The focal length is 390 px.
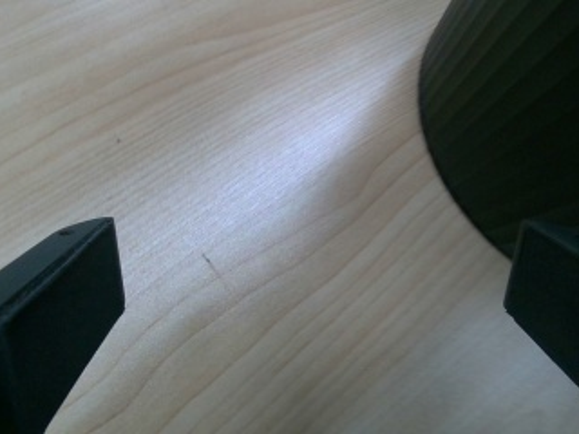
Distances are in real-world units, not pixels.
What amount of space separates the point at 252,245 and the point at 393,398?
8.7cm

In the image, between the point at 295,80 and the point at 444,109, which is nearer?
the point at 444,109

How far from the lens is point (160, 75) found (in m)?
0.190

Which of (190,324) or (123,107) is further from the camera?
(123,107)

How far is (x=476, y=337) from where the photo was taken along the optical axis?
17.4 centimetres

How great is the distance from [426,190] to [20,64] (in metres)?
0.204

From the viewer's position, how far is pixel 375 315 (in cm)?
17.1

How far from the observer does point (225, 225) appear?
17.4cm

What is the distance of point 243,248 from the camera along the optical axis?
17.2cm

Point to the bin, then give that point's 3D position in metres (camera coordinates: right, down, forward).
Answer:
(556, 109), at (0.084, -0.034, 0.125)

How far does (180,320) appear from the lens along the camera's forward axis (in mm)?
161

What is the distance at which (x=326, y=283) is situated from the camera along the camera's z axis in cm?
17.3

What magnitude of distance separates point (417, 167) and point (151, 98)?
0.133m

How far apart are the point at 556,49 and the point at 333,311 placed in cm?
12.1

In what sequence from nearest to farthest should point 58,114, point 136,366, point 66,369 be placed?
point 66,369, point 136,366, point 58,114

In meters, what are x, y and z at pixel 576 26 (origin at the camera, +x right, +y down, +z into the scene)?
(0.080, -0.053, 0.111)

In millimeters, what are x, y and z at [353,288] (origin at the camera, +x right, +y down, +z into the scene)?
(28, 31, 174)

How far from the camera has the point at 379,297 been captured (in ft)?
0.571
